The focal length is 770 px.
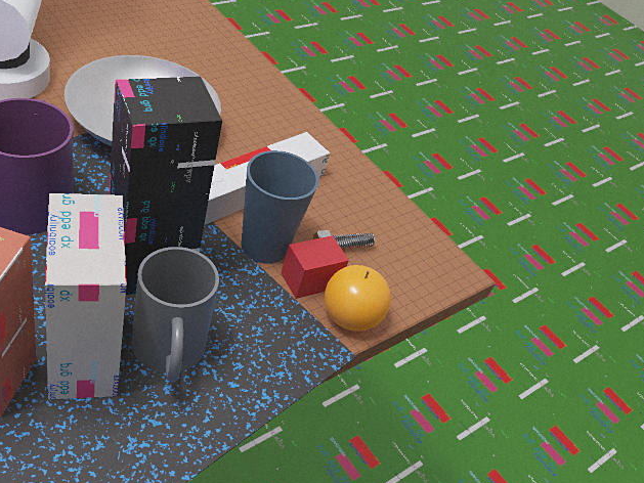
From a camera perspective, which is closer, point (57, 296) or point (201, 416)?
point (57, 296)

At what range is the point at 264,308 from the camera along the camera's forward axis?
79.8cm

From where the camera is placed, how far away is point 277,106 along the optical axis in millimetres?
1053

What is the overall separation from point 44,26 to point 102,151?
0.272m

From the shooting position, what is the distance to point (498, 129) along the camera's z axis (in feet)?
9.353

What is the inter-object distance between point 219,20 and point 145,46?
14.4 cm

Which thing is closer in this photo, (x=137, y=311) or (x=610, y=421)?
(x=137, y=311)

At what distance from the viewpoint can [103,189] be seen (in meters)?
0.864

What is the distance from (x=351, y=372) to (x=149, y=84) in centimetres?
135.7

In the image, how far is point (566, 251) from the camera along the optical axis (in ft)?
8.032

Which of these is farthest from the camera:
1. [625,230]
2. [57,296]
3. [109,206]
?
[625,230]

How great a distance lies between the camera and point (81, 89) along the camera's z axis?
933 millimetres

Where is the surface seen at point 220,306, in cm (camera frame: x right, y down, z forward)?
(-10.3, 6.6, 78.7)

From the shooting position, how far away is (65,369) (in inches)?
25.37

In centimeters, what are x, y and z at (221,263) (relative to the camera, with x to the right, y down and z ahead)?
(-10.8, 2.4, 82.8)

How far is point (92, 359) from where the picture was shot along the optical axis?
0.642m

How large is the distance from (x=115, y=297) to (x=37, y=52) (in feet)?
1.631
